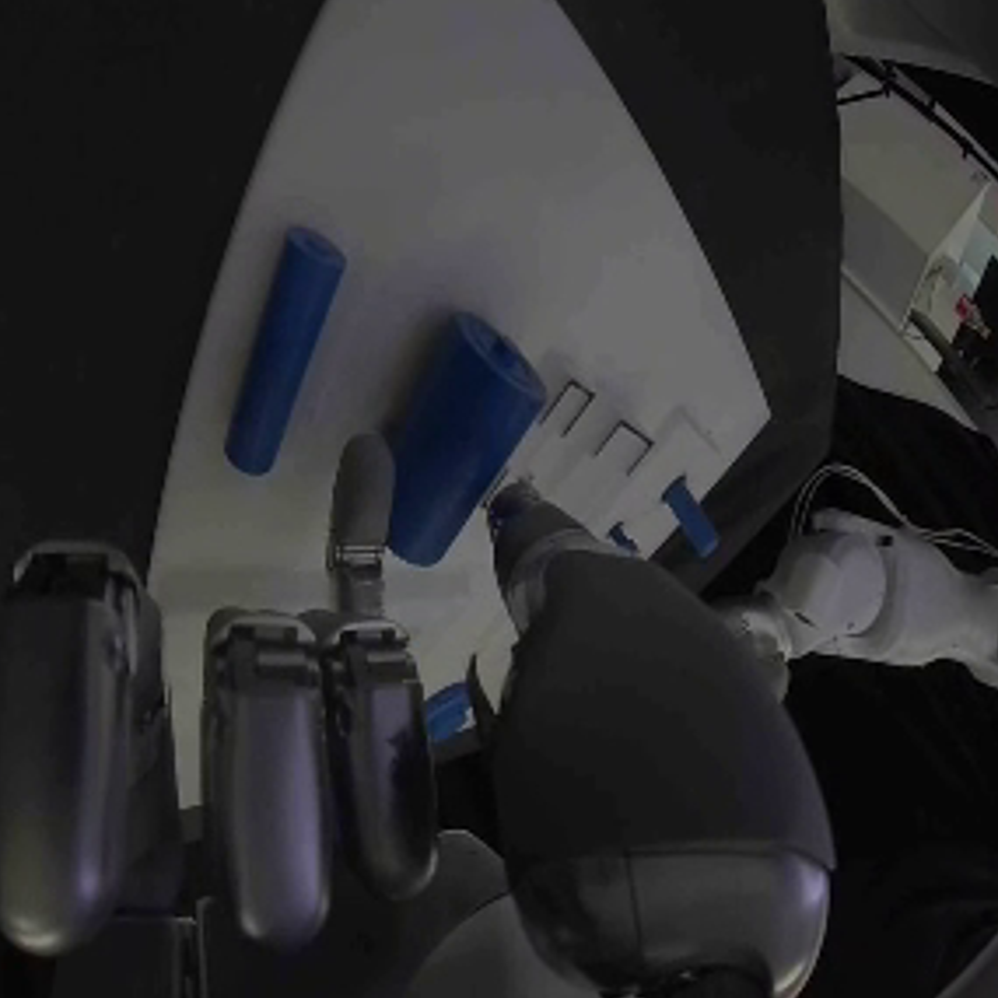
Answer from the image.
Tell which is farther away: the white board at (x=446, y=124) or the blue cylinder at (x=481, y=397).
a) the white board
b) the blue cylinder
b)

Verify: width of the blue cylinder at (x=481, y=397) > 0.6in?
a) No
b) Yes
b)

